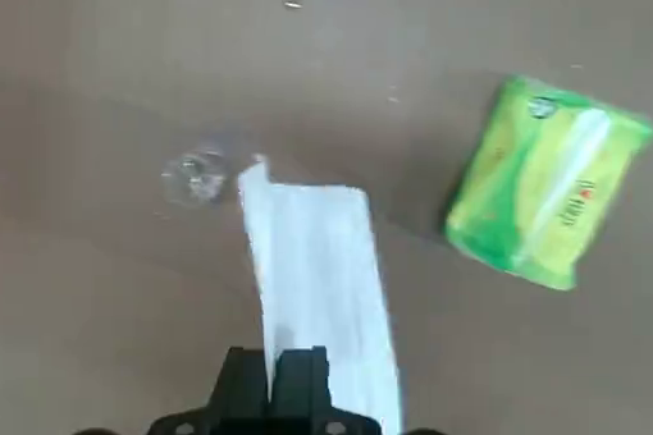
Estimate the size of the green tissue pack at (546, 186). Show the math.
Physical size ~ 12.7 cm
Opposite edges: (510, 271), (585, 97)
Size in the image = sqrt((585 - 510)**2 + (271 - 97)**2) = 189 px
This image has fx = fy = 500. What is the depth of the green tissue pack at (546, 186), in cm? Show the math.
Depth = focal length * physical size / size in the image = 500 * 12.7 / 189 = 33.6 cm
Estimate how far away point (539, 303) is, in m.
0.418
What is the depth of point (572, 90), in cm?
37.2
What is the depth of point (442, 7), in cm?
36.4
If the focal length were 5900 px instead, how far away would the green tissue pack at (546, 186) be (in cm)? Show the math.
Depth = focal length * physical size / size in the image = 5900 * 12.7 / 189 = 396.5 cm
